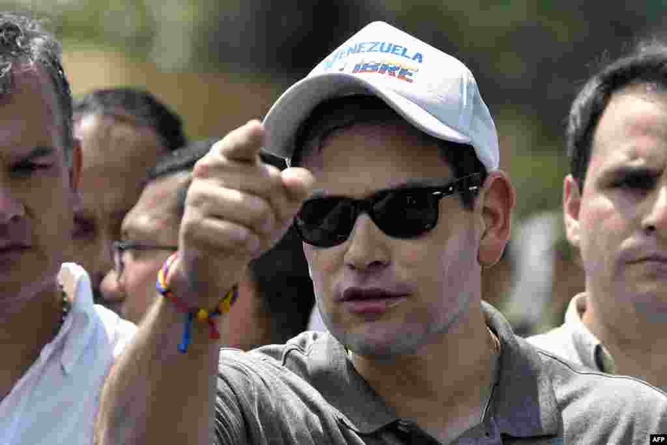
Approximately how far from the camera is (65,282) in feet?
21.9

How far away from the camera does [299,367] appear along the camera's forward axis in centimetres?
534

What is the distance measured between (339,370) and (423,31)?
14.0m

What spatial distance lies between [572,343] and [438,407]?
1.94 m

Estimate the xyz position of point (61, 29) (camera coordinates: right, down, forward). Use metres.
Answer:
(-2.16, -1.53, 19.77)

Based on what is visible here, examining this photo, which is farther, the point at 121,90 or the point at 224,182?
the point at 121,90

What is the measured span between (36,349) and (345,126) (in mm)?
1408

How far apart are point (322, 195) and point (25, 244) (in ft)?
3.68

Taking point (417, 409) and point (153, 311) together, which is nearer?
point (153, 311)

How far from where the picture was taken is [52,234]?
6105 mm

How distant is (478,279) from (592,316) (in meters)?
1.73

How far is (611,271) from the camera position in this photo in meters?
7.07

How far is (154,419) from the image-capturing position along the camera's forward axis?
13.3ft

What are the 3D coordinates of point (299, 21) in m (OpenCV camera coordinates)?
(-0.27, -1.60, 19.84)

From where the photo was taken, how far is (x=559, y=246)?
14.8 metres

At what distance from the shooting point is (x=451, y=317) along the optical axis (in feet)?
17.5

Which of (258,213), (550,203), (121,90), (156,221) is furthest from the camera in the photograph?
(550,203)

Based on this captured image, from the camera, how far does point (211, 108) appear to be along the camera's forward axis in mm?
17609

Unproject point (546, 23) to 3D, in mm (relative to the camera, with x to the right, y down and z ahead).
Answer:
(1668, -1558, 19516)

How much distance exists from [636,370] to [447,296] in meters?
2.02

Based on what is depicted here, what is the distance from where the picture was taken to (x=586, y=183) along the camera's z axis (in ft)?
24.4

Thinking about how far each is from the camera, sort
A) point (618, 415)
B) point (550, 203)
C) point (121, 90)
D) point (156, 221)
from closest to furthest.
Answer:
point (618, 415)
point (156, 221)
point (121, 90)
point (550, 203)
